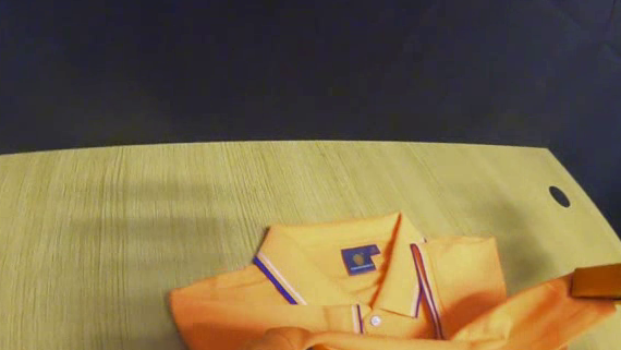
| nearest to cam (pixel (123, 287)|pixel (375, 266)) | pixel (123, 287) |
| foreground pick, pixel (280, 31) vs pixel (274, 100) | pixel (280, 31) |
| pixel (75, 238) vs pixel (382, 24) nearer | pixel (75, 238) |
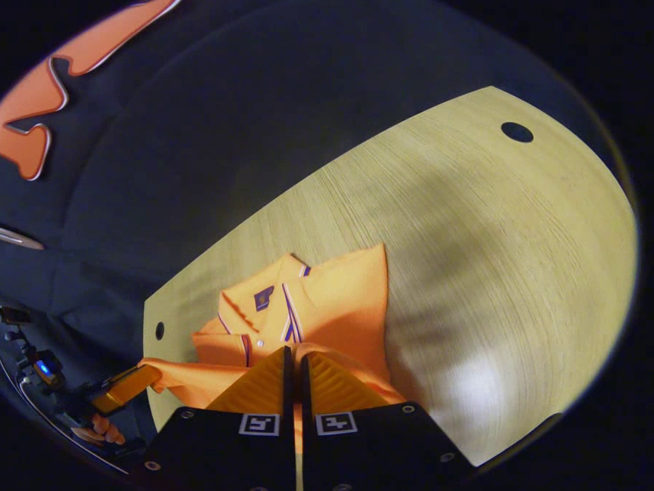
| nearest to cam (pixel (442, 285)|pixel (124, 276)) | pixel (442, 285) |
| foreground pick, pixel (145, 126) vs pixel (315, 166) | pixel (145, 126) |
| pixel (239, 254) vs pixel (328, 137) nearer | pixel (328, 137) |
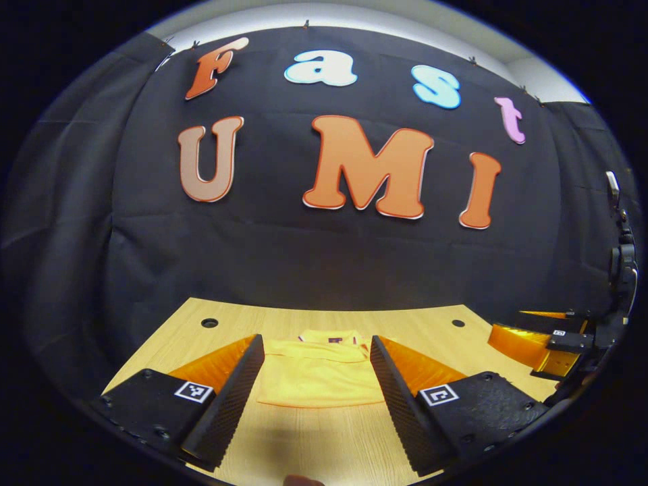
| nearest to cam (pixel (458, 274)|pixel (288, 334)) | pixel (288, 334) |
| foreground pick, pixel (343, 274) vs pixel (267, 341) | pixel (267, 341) |
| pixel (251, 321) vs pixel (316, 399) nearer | pixel (316, 399) |
